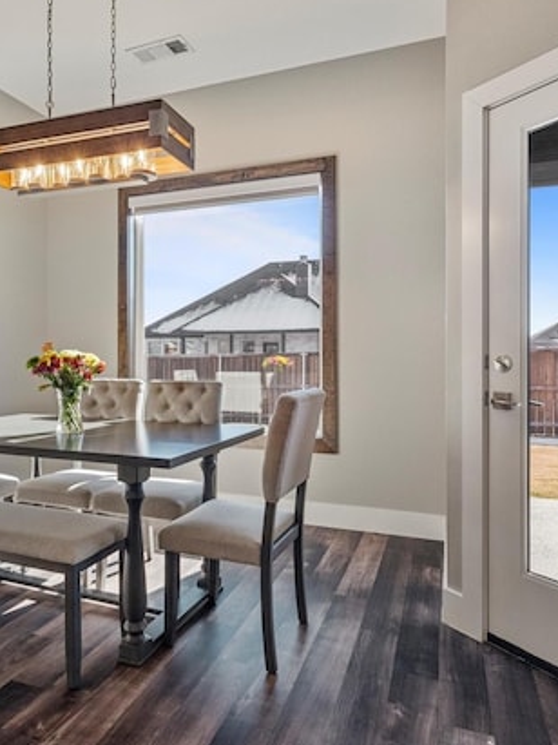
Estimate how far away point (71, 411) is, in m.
2.80
